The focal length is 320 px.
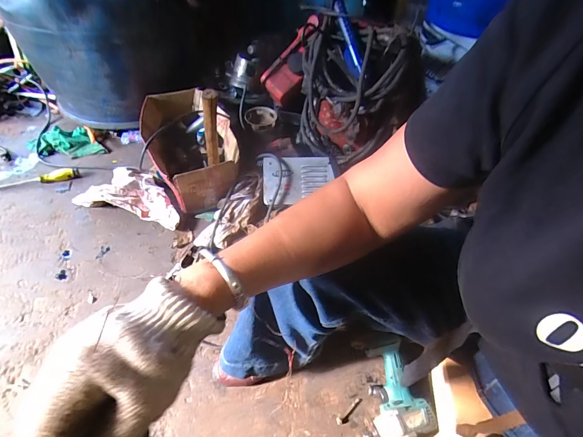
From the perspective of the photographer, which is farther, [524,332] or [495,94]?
[524,332]

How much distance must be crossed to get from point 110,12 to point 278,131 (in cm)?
55.4

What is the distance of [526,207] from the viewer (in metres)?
0.199

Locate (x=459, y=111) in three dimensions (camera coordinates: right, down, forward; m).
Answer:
(0.116, -0.074, 0.221)

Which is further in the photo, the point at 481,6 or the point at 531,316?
the point at 481,6

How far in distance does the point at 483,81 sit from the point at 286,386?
0.689 metres

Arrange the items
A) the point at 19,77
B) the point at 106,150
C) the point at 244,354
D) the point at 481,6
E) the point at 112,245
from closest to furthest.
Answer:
the point at 244,354 < the point at 481,6 < the point at 112,245 < the point at 106,150 < the point at 19,77

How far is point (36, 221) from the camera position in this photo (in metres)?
0.919

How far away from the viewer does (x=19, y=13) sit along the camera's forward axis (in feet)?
2.817

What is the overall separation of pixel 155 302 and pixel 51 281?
31.02 inches

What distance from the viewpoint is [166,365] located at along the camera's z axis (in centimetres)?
20.2

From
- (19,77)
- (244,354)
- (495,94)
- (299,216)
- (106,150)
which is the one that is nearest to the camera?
(495,94)

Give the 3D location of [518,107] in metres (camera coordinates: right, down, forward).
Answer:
(0.128, -0.063, 0.181)

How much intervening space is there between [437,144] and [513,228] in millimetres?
76

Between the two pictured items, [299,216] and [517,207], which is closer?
[517,207]

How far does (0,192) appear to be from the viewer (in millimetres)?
965

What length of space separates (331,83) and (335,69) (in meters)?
0.041

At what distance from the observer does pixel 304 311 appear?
0.401m

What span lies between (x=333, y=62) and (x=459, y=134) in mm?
788

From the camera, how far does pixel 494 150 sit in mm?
208

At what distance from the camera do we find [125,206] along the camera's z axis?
945 mm

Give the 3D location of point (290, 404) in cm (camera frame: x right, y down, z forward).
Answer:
(-0.2, 39.4, 67.8)

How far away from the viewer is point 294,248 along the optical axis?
29.0cm
